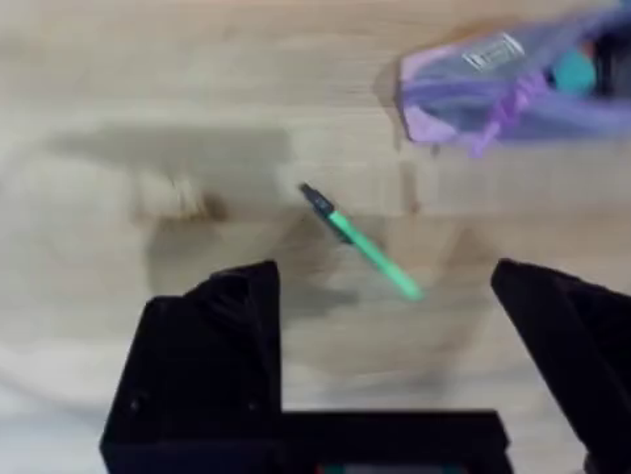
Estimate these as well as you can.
Prompt: How far are the green pen at (362, 246) and the spot at pixel (487, 41) from each other (inches)?
Response: 7.4

Prompt: what depth is the spot at pixel (155, 181) at
[inches]
Response: 13.9

Prompt: Is the spot at pixel (24, 195) farther from the camera than the spot at pixel (360, 325)?
Response: no

Prompt: Distance from camera to the green pen at (362, 246): does it exceed 30 inches?
Response: no

Prompt: Judging from the image, how far is the spot at pixel (124, 263) from the spot at pixel (151, 257) (inches)?
Response: 0.8

Prompt: depth from camera for the spot at pixel (434, 132)
[inches]
Response: 15.7

